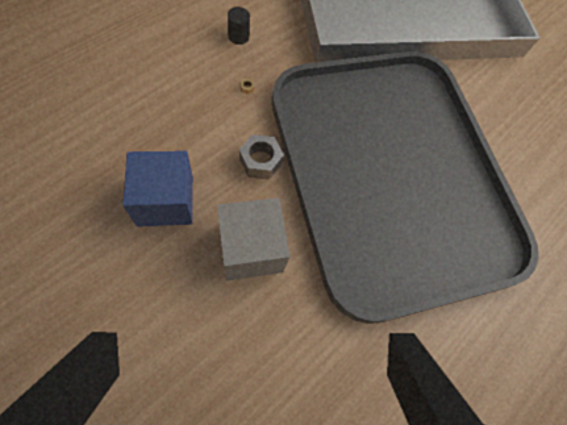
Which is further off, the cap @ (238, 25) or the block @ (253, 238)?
It's the cap.
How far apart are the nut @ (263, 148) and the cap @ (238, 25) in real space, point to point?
About 9.9 centimetres.
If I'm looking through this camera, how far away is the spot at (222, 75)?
It's roughly 30.3 centimetres from the lens.
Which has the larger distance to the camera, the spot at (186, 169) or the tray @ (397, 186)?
The tray @ (397, 186), by depth.
